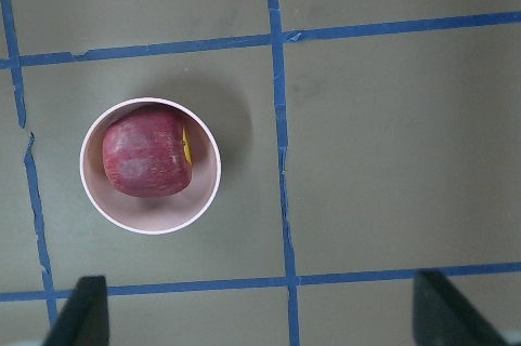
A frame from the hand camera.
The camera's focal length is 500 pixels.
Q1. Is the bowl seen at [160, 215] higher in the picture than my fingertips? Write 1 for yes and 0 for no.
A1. 1

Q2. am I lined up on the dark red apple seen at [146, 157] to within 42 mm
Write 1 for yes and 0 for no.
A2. 0

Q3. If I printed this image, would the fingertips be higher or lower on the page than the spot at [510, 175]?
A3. lower

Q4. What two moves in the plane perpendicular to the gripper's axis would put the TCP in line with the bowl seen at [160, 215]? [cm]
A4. left 6.7 cm, down 7.2 cm

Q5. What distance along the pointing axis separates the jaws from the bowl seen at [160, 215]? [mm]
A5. 285 mm

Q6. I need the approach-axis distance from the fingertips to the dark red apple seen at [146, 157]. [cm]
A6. 24.0 cm

